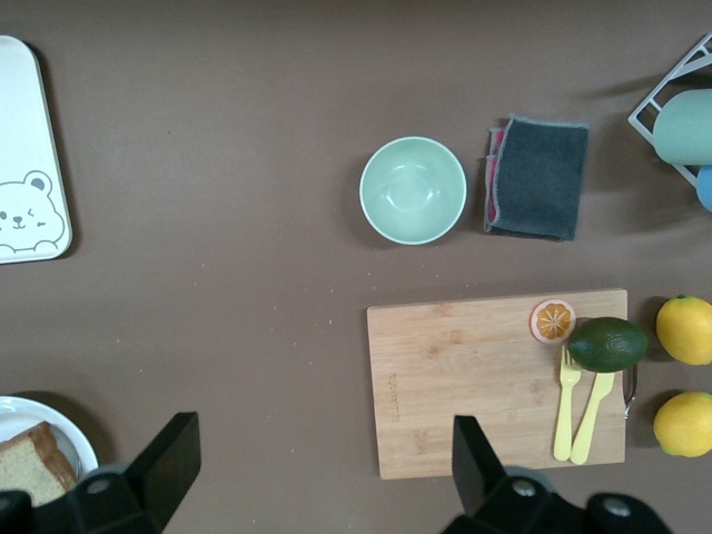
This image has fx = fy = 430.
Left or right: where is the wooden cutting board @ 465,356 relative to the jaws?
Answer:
right
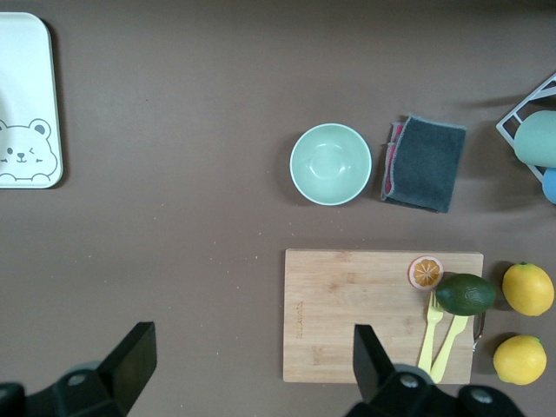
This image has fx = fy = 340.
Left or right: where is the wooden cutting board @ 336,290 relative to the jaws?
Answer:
right
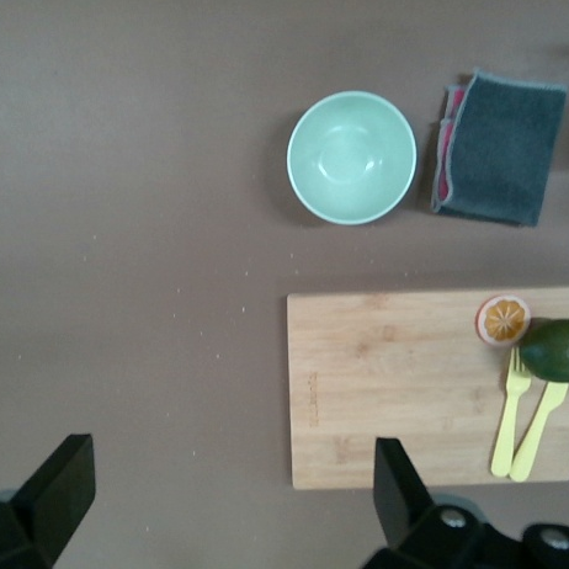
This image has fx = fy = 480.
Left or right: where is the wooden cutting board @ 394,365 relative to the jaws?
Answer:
right
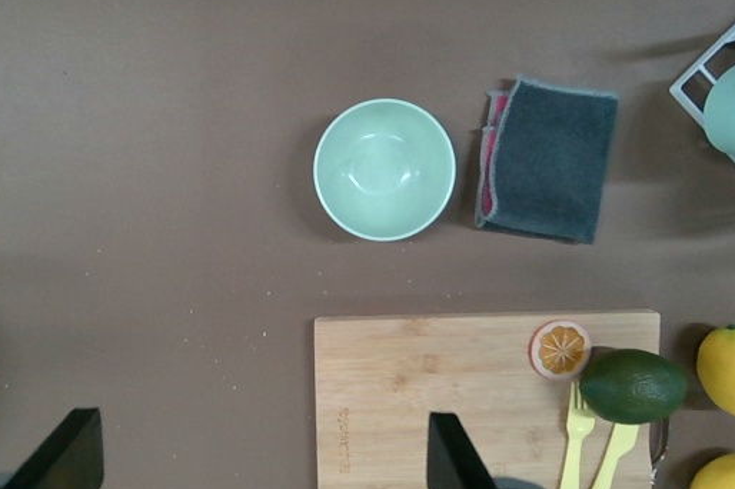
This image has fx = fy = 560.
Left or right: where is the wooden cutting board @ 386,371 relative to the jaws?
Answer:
right
